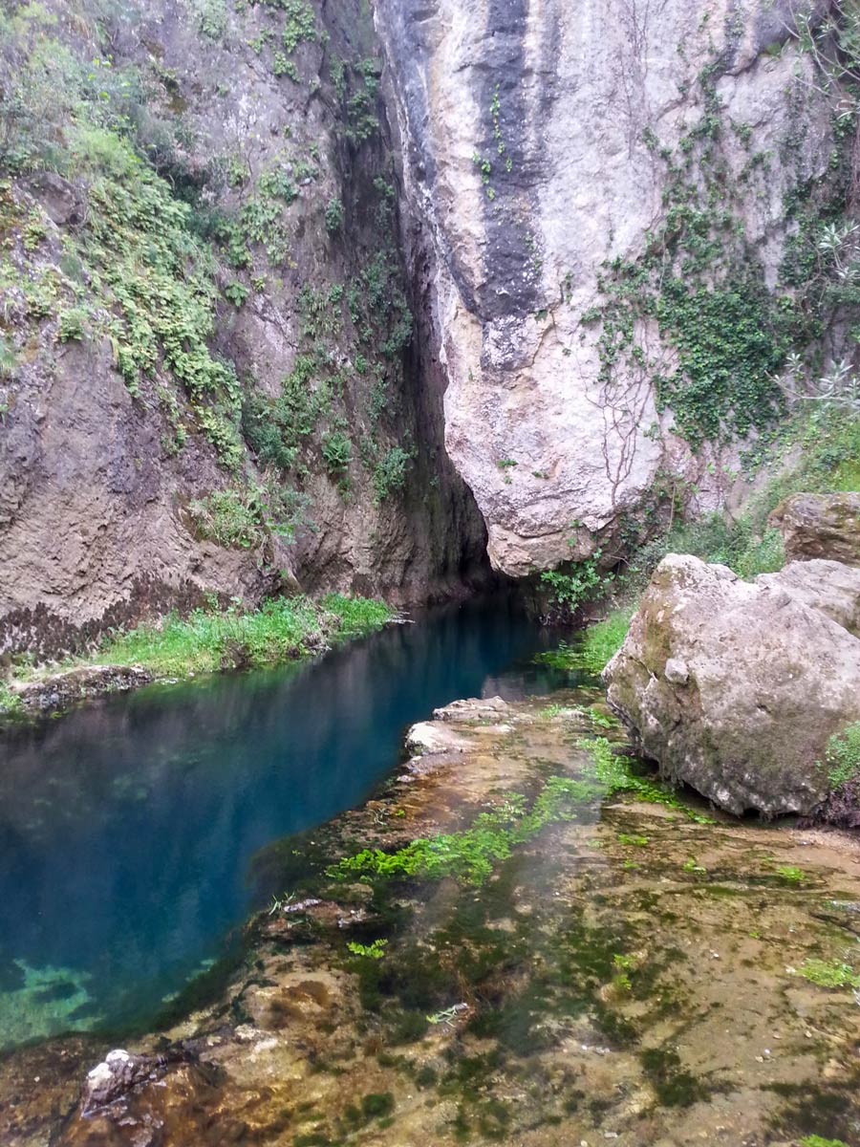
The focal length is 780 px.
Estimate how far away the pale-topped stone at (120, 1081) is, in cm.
332.6
